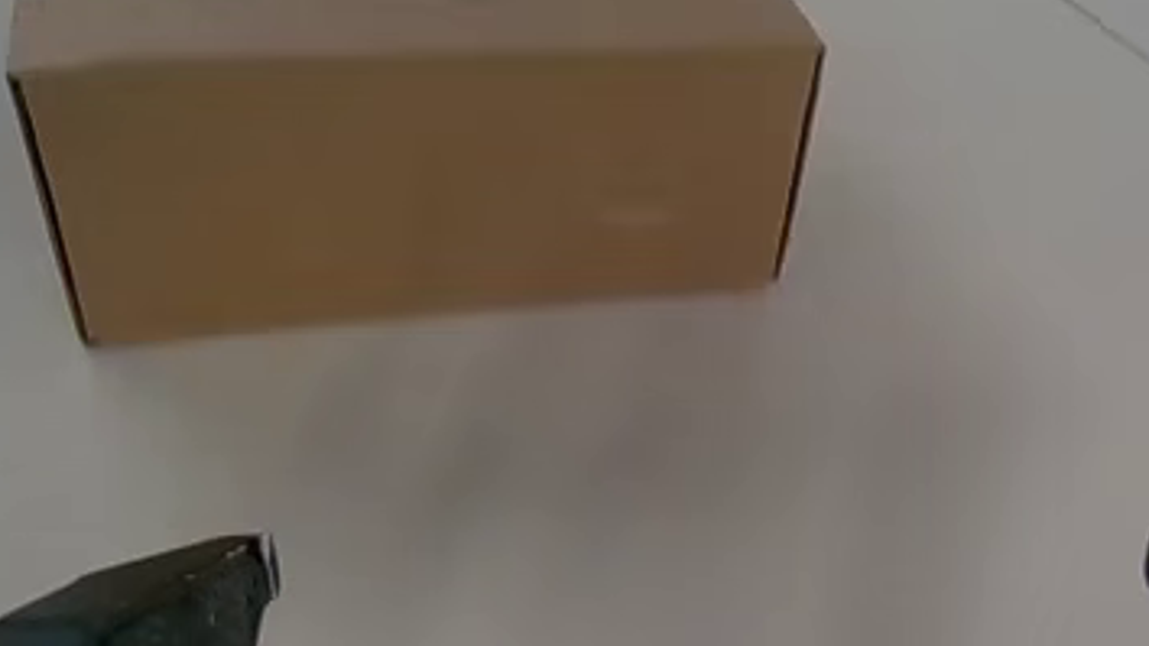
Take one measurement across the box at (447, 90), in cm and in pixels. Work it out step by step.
Actual size ~ 14.9 cm
Edges: (11, 90), (816, 90)
Apparent size = 816 - 11 = 805 px
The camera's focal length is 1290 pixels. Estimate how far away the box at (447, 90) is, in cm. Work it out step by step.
Depth = focal length * actual size / apparent size = 1290 * 14.9 / 805 = 23.9 cm
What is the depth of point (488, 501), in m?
0.245
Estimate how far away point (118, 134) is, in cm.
22.6
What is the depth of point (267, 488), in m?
0.243
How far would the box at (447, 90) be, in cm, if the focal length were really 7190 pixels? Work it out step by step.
Depth = focal length * actual size / apparent size = 7190 * 14.9 / 805 = 133.1 cm
